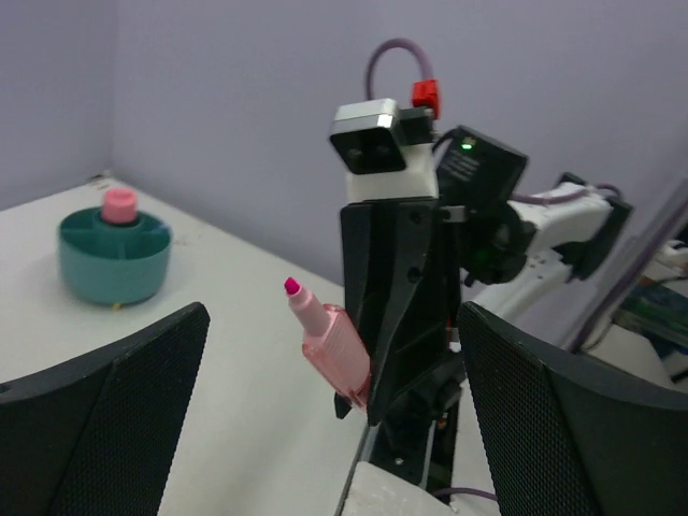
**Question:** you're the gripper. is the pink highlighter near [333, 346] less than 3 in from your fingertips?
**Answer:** yep

